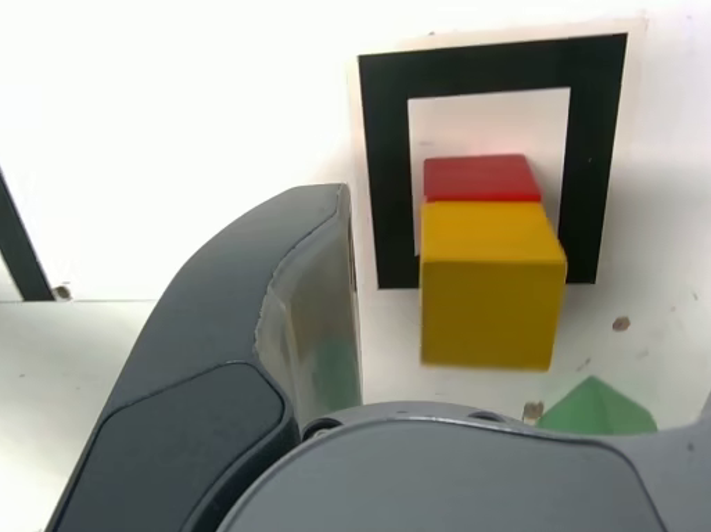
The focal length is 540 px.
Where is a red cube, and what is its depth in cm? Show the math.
Position in the image: (480, 176)
Endpoints: (423, 179), (535, 177)
Apparent span = √((535 − 423)² + (179 − 177)²) = 112 px
Actual span ≈ 4.0 cm
Depth = focal length × actual span ÷ apparent span = 540 × 4.0 ÷ 112 = 19.3 cm
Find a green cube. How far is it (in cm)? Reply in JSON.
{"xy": [591, 405], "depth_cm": 26.5}
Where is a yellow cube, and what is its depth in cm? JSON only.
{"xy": [491, 284], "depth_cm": 16.1}
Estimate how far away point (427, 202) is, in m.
0.190
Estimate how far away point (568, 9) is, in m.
0.192
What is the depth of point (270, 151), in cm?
23.0
